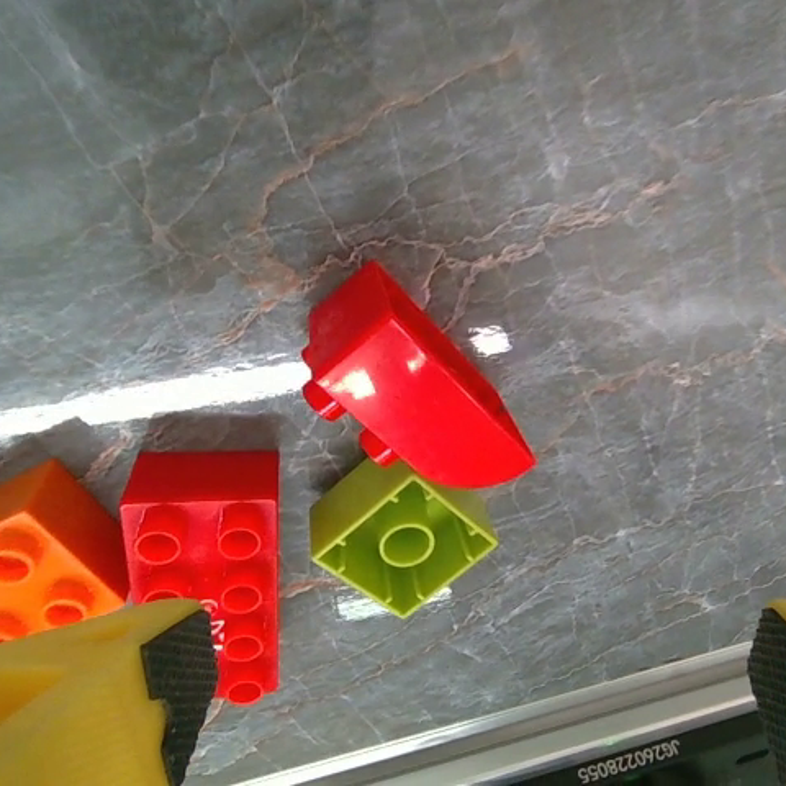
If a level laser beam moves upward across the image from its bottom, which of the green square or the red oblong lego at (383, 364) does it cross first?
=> the green square
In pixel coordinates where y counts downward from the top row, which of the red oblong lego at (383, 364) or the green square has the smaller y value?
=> the red oblong lego
